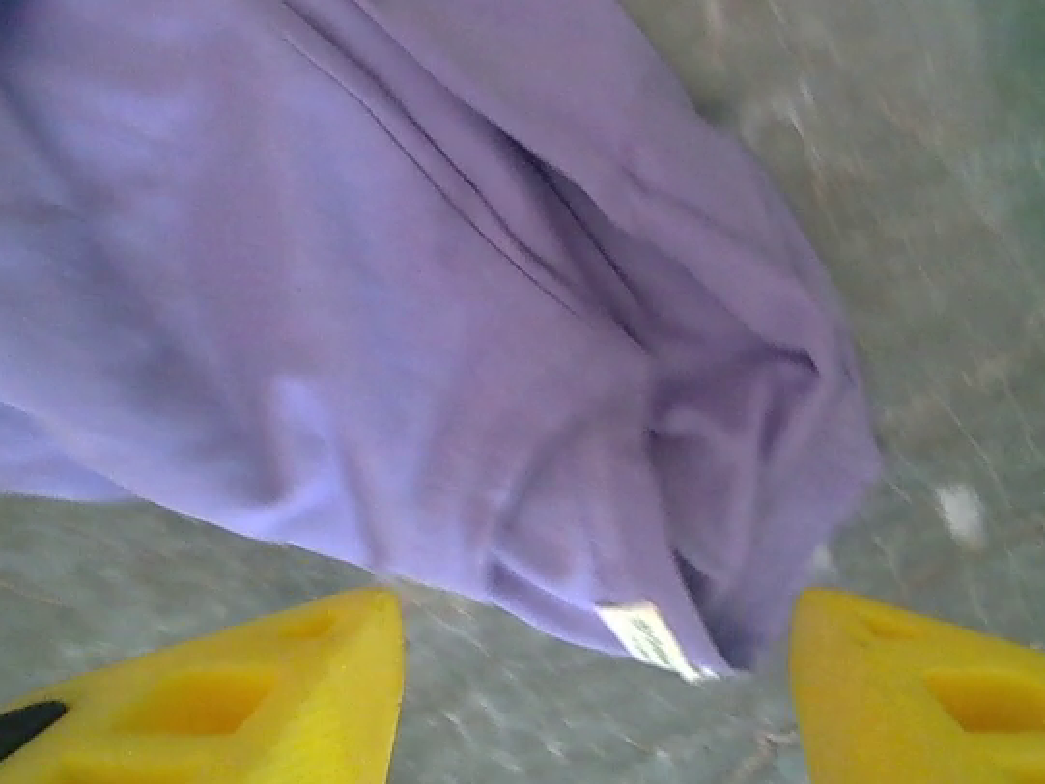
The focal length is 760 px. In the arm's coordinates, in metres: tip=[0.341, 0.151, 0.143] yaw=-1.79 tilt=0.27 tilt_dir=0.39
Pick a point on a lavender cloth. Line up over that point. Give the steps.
Lavender cloth: pixel (375, 265)
Where the gripper would land: (663, 379)
Gap right in the picture ≈ -0.068 m
Gap up in the picture ≈ 0.032 m
Picture right, in the arm's axes = (cos(yaw), sin(yaw)) = (cos(-1.79), sin(-1.79)) = (-0.217, -0.976)
Picture up, in the arm's axes = (-sin(yaw), cos(yaw)) = (0.976, -0.217)
Move = gap right * picture right + gap up * picture up = -0.068 * (-0.217, -0.976) + 0.032 * (0.976, -0.217) = (0.046, 0.059) m
New position = tip + move = (0.341, 0.151) + (0.046, 0.059) = (0.387, 0.210) m
Length of the move = sqrt(0.046^2 + 0.059^2) = 0.075 m
Lined up before the move (within 0.02 m)? 0.075 >= 0.02, so no
